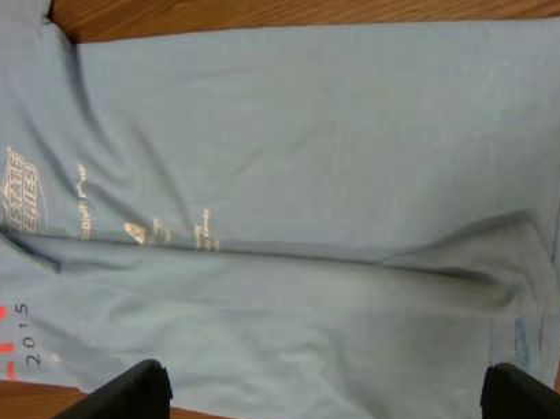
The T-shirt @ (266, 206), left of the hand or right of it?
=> left
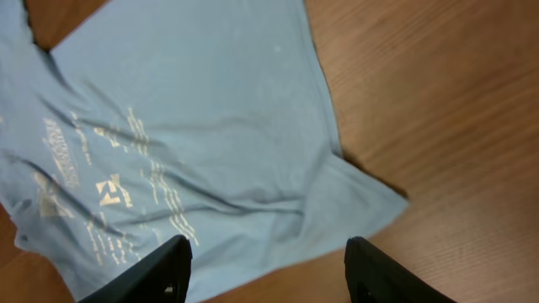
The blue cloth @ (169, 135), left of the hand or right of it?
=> left
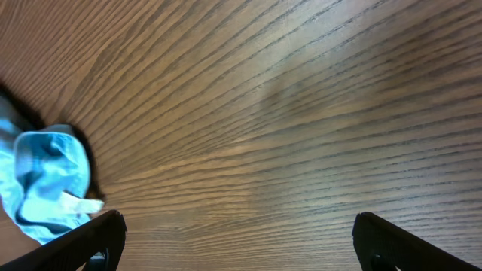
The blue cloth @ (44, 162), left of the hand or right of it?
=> left
